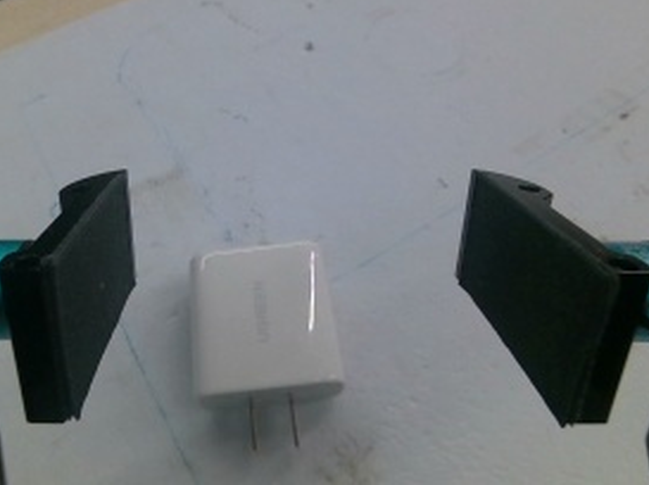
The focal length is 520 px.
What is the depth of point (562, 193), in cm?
21.3
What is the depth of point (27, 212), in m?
0.223
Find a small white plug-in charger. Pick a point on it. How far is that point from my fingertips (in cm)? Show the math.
Where the fingertips would meet: pixel (299, 228), depth ≈ 11.2 cm
Small white plug-in charger: pixel (265, 329), depth ≈ 16.3 cm
Ahead = object depth - fingertip depth = 16.3 - 11.2 = 5.1 cm
Right of the fingertips ≈ -0.6 cm
Down from the fingertips ≈ 3.5 cm
Distance = sqrt(ahead^2 + right^2 + down^2) = sqrt(5.1^2 + (-0.6)^2 + 3.5^2) = 6.2 cm
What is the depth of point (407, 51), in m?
0.260
